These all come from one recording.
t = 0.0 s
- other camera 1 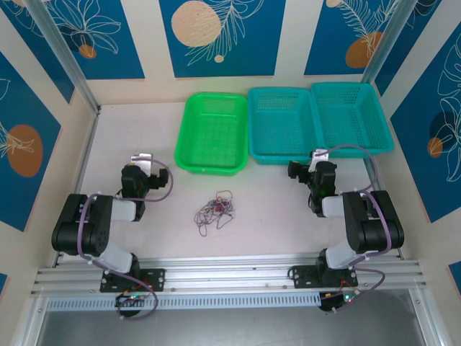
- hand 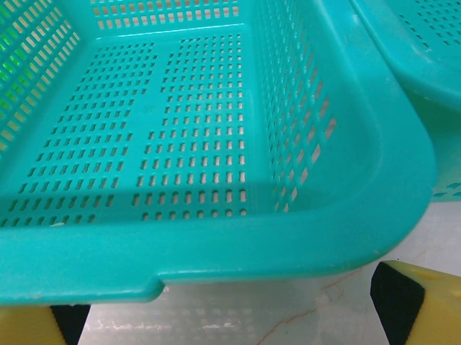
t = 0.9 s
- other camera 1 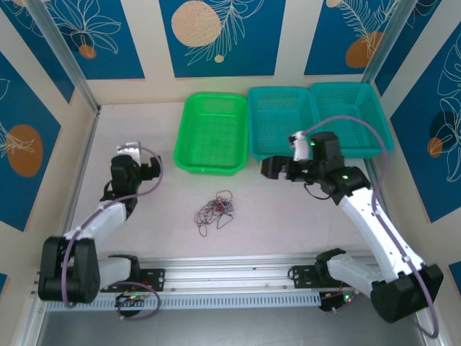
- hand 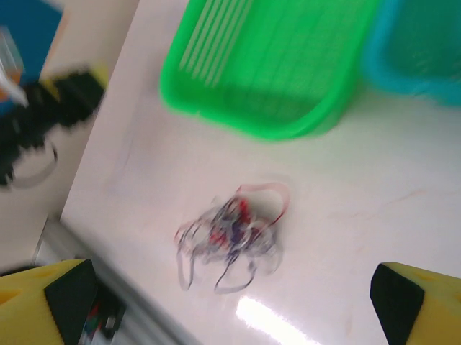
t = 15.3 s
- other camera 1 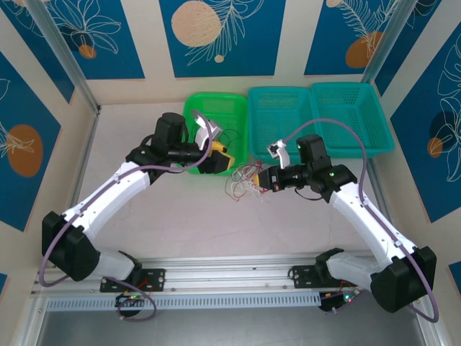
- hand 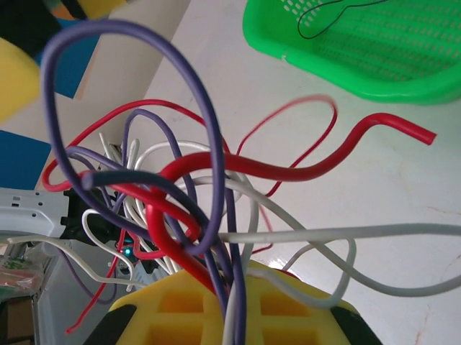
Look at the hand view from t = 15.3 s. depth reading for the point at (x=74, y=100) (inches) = 26
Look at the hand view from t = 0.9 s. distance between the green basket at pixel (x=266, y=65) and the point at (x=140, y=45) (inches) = 15
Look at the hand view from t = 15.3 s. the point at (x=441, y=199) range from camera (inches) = 9
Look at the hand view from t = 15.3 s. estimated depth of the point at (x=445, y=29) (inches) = 10
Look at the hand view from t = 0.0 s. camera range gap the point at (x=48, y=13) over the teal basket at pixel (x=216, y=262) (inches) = 9
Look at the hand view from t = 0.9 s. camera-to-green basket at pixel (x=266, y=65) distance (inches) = 16
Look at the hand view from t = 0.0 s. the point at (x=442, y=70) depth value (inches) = 3
